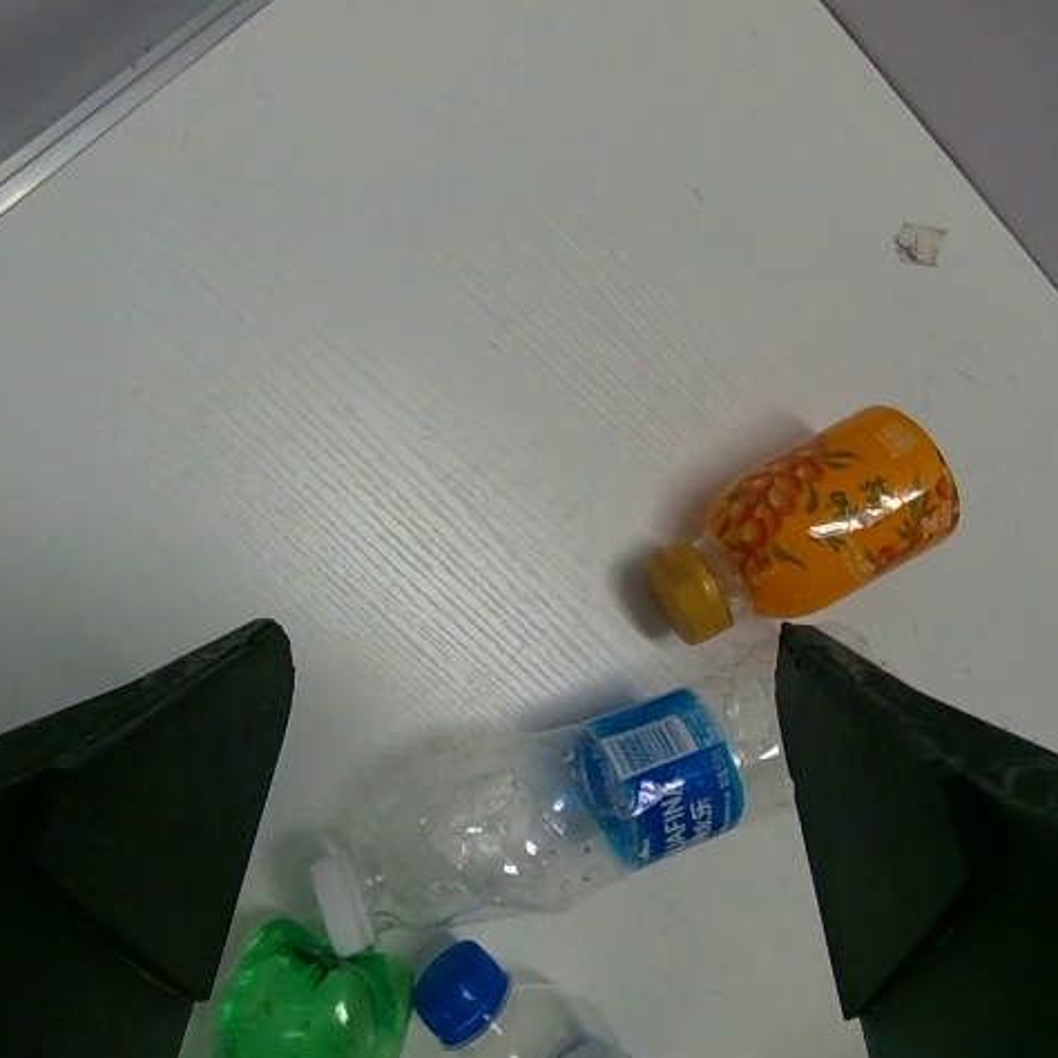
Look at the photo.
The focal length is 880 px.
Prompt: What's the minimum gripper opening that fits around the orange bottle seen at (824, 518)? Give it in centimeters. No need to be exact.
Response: 6 cm

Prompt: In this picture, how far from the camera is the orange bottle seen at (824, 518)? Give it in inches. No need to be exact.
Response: 13 in

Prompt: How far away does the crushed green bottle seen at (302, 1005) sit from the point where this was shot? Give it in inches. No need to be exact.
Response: 11 in

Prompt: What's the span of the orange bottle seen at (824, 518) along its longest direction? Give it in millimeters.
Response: 120 mm

